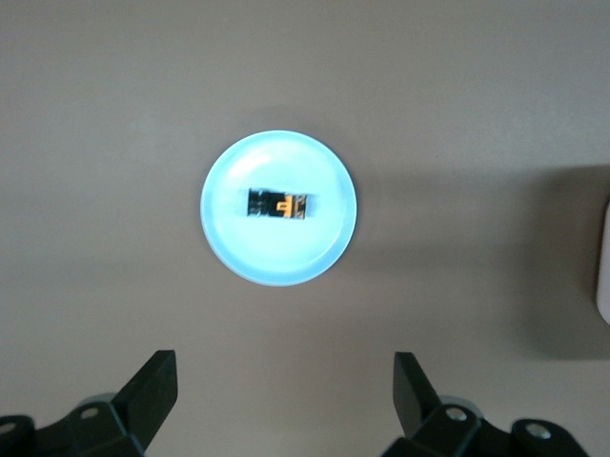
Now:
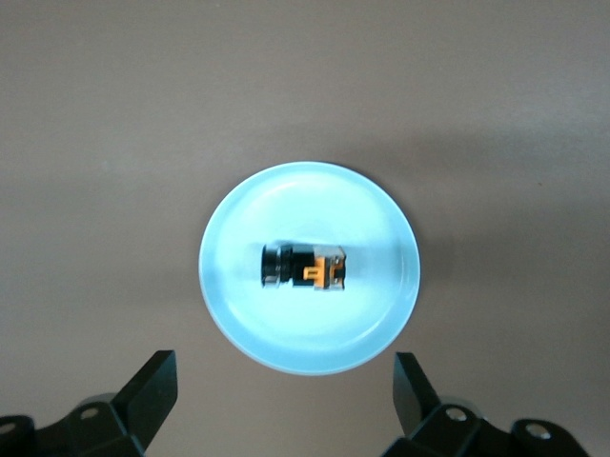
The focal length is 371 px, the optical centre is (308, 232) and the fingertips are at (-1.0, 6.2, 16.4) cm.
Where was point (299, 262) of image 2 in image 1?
[274, 198]
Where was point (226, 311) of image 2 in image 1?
[219, 238]
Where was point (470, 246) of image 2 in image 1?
[391, 196]
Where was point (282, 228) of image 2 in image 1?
[263, 179]
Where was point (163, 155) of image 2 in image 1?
[178, 121]
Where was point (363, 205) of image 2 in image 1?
[320, 164]
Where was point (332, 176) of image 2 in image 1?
[299, 143]
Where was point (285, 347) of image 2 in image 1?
[261, 265]
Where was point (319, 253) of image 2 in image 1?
[288, 193]
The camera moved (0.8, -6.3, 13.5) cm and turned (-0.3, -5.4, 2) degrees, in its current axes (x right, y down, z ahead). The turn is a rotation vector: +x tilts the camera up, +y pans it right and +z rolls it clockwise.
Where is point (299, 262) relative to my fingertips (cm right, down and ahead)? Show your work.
Match in image 1: (274, 198)
Lens distortion: small
Without the rotation = (274, 198) rotated by (0.3, 5.4, -2) degrees = (308, 197)
Disparity in y = 197 - 262 = -65 px
Pixels from centre = 197 - 232 = -35 px
Depth = (focal length * move down - pixels from centre * move ahead) / disparity = (371 * (-6.3) - (-35) * 13.5) / (-65) = (-2337.3 - (-472.5)) / (-65) = -1864.8 / (-65) = 28.7 cm
Right of the camera = (x - centre x) * depth / focal length = (299 - 308) * 28.7 / 371 = -0.7 cm
Down from the camera = (y - centre y) * depth / focal length = (262 - 232) * 28.7 / 371 = 2.3 cm
Offset = (right, down, depth) - fingertips = (-0.7, 2.3, 28.7) - (-1.0, 6.2, 16.4) = (0.3, -3.9, 12.3) cm
Between the fingers? no
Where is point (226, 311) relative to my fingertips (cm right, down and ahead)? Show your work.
Match in image 1: (219, 238)
Lens distortion: small
Without the rotation = (219, 238) rotated by (0.3, 5.4, -2) degrees = (255, 238)
Disparity in y = 238 - 311 = -73 px
Pixels from centre = 238 - 232 = 6 px
Depth = (focal length * move down - pixels from centre * move ahead) / disparity = (371 * (-6.3) - 6 * 13.5) / (-73) = (-2337.3 - 81) / (-73) = -2418.3 / (-73) = 33.1 cm
Right of the camera = (x - centre x) * depth / focal length = (226 - 308) * 33.1 / 371 = -7.3 cm
Down from the camera = (y - centre y) * depth / focal length = (311 - 232) * 33.1 / 371 = 7.0 cm
Offset = (right, down, depth) - fingertips = (-7.3, 7.0, 33.1) - (-1.0, 6.2, 16.4) = (-6.3, 0.8, 16.7) cm
Between the fingers? no
